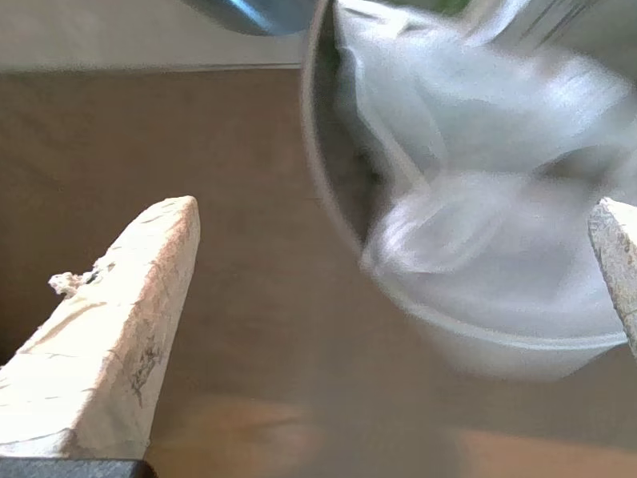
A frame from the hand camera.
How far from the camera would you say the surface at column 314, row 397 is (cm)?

Approx. 58.2 centimetres

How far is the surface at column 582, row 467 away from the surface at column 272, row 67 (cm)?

Approx. 53.4 centimetres

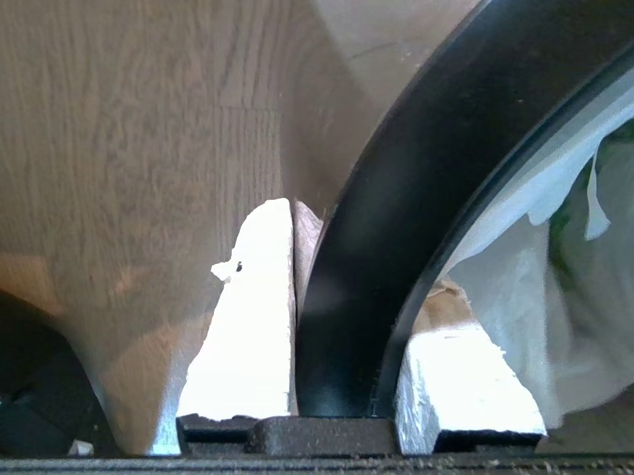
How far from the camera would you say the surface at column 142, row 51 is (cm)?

Approx. 47.3 centimetres

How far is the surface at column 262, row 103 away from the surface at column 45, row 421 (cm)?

Approx. 48.6 centimetres

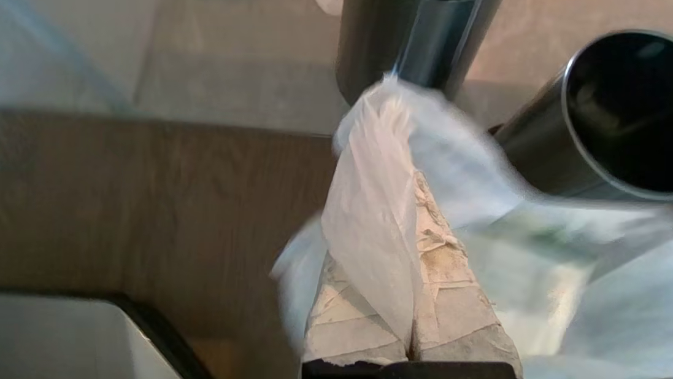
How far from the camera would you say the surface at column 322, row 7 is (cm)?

Approx. 82.5 centimetres

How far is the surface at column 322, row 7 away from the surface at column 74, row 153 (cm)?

Approx. 54.9 centimetres

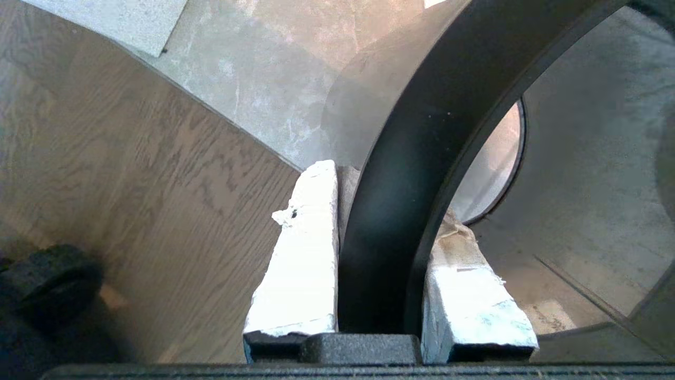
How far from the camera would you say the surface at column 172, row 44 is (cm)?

Approx. 54.9 centimetres

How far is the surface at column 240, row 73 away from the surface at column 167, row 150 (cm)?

Approx. 17.6 centimetres

